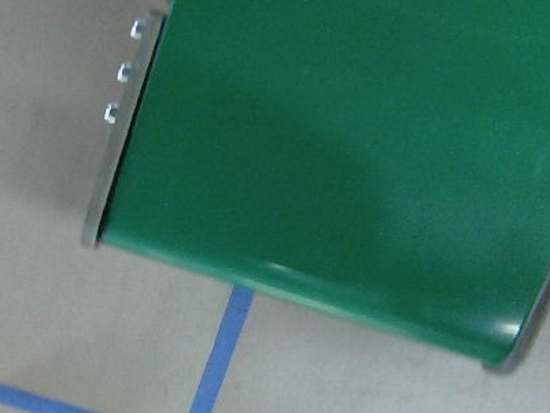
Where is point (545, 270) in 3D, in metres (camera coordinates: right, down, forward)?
(0.093, 0.022, 0.222)

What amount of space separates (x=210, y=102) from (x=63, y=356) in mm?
152

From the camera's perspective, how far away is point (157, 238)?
8.31 inches

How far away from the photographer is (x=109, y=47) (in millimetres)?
269

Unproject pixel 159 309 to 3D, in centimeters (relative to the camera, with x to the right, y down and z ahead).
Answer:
(-5.3, 4.7, 28.7)

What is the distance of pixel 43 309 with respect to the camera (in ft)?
0.93

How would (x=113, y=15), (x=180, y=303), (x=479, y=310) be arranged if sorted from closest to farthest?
(x=479, y=310)
(x=113, y=15)
(x=180, y=303)

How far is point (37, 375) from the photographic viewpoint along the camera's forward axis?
0.29 metres

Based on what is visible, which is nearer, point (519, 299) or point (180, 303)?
point (519, 299)

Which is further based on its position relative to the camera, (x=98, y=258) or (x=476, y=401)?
(x=476, y=401)

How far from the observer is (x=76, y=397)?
291 mm

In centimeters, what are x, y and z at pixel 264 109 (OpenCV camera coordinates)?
(-0.4, -3.2, 20.7)

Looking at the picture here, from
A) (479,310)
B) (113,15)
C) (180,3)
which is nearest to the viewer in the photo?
(180,3)

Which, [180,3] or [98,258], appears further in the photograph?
[98,258]

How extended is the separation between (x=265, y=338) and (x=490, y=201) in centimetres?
12.5

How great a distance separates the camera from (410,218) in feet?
0.71

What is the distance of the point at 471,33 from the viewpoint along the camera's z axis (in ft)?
0.69

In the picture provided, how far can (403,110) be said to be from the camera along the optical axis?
21.1cm

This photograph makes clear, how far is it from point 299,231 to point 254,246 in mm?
16

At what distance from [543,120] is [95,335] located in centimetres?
20.6

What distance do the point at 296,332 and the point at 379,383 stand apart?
0.156 feet

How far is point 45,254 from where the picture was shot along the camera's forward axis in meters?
0.28
